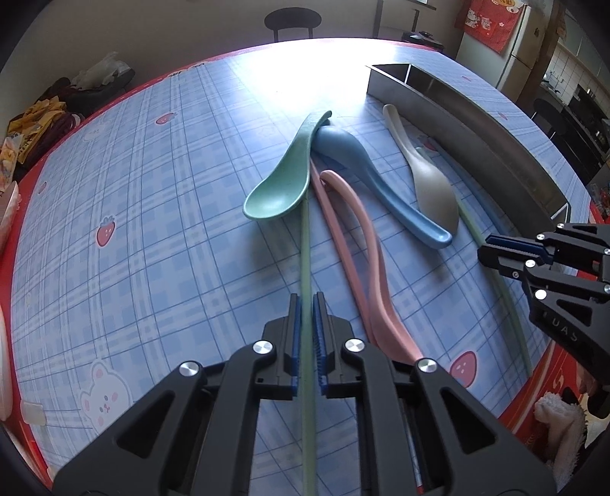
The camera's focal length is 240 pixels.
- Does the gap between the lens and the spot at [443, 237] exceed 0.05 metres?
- yes
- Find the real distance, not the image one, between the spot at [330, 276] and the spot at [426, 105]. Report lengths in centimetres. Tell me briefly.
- The spot at [330, 276] and the spot at [426, 105] sit about 19.4 centimetres from each other.
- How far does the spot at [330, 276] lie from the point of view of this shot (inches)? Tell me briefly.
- From where the picture was taken, the spot at [330, 276] is about 5.4 inches away.
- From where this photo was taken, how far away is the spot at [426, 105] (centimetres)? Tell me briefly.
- From the viewpoint of this photo, the spot at [426, 105] is 18.0 centimetres away.
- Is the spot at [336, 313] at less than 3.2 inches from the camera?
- no
